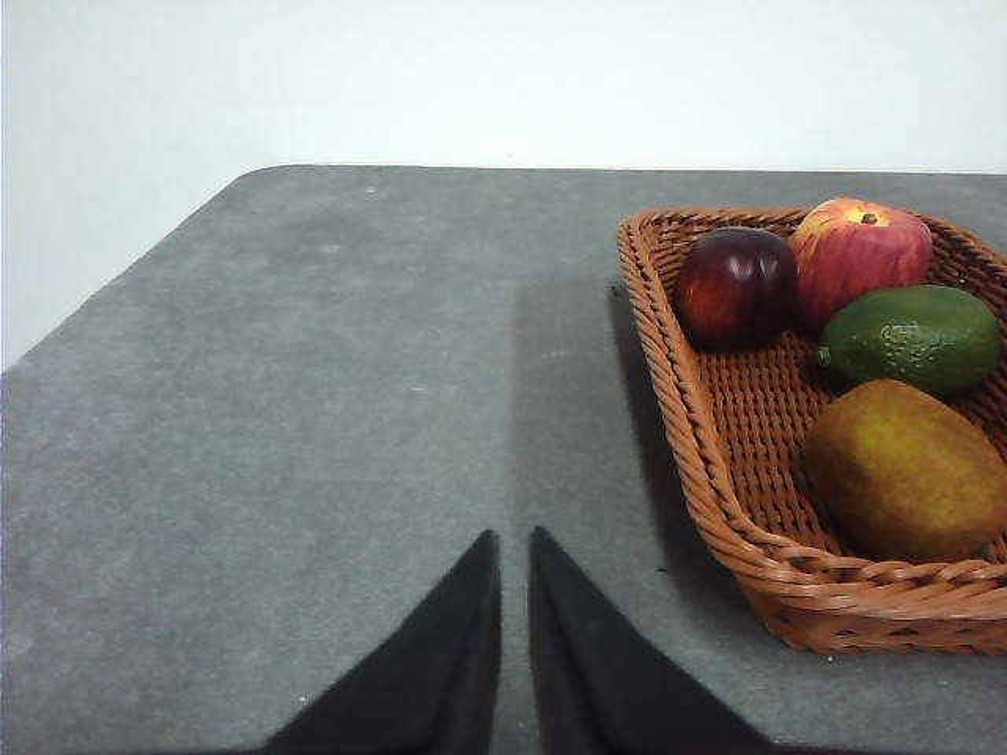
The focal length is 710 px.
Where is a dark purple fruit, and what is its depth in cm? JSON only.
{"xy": [737, 285], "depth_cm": 35.9}
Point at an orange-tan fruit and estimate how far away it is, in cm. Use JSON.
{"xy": [908, 469], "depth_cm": 24.6}
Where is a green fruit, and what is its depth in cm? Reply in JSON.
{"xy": [911, 334], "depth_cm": 31.9}
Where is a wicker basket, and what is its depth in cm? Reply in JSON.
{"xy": [740, 519], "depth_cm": 20.7}
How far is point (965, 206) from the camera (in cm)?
62.3
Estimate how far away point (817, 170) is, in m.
0.71
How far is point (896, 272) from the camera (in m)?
0.35
